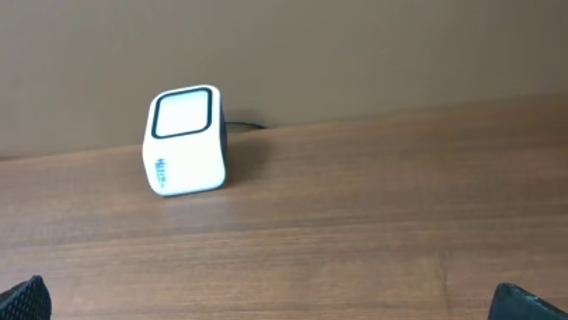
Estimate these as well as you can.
- The spot at (530, 281) — depth?
Options: 43.0 in | 7.2 in | 13.1 in | 23.7 in
- 13.1 in
- I'm trying to tell which is farther from the camera, the spot at (18, 306) or the spot at (303, 55).
Options: the spot at (303, 55) | the spot at (18, 306)
- the spot at (303, 55)
- Of the spot at (391, 169) and the spot at (561, 278), which lies nearer to the camera?
Options: the spot at (391, 169) | the spot at (561, 278)
- the spot at (561, 278)
- Depth to the spot at (163, 28), please.
Options: 10.6 in | 23.2 in | 4.9 in
- 23.2 in
- Find the distance between the spot at (157, 30) and the camera.
Options: 23.2 in | 11.0 in | 5.2 in
- 23.2 in
